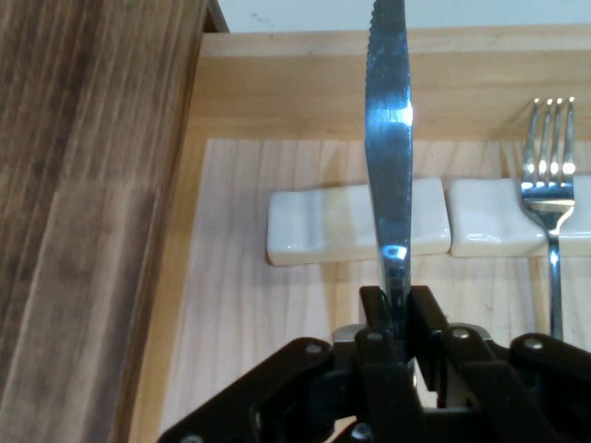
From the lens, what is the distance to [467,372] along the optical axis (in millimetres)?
113

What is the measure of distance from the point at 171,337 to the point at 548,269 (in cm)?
22.1

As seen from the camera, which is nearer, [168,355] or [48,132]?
[48,132]

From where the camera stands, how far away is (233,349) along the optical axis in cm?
32.7

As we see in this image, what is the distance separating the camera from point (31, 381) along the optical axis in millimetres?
224

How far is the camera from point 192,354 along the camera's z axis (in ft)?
1.081

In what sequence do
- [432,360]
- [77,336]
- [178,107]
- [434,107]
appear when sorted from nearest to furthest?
1. [432,360]
2. [77,336]
3. [178,107]
4. [434,107]

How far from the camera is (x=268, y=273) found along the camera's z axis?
13.40 inches

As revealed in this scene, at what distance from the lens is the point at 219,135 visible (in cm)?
37.4

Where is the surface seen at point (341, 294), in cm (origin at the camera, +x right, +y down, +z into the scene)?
(2.7, 4.4, 32.8)

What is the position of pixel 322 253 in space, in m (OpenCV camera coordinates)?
(0.016, 0.019, 0.324)

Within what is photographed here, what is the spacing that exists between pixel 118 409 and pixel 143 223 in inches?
3.01

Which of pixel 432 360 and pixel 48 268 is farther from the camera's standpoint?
pixel 48 268

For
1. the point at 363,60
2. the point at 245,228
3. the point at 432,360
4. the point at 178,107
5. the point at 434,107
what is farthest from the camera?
the point at 245,228

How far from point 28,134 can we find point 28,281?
75 mm

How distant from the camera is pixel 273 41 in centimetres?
29.4

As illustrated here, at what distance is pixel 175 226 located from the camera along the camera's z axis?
0.362 m

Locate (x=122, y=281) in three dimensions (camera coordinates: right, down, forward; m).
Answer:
(-0.073, 0.026, 0.235)

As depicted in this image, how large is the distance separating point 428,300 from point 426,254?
0.166 m

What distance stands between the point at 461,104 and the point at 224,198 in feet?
0.512

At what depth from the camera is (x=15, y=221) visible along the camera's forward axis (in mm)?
253

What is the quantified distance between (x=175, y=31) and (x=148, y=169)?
0.252ft
